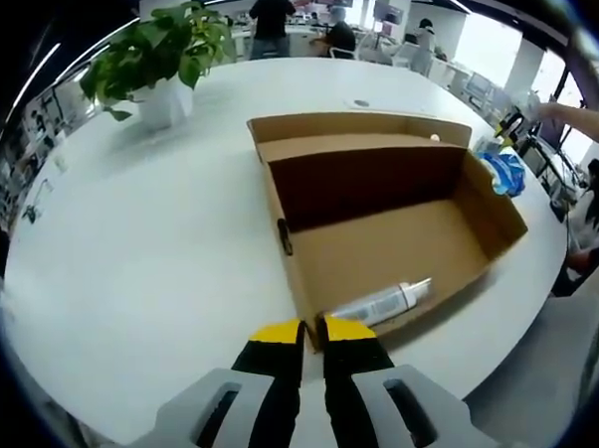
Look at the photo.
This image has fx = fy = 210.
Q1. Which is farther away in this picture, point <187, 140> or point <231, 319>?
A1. point <187, 140>

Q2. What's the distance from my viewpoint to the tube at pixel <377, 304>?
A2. around 16.6cm

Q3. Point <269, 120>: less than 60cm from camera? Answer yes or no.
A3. yes

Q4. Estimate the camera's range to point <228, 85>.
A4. around 51.9cm

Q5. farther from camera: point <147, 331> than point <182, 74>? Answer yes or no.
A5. no

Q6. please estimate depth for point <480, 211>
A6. around 22.5cm

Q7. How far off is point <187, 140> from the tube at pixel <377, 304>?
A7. around 41.6cm

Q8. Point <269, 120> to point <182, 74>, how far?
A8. around 19.2cm

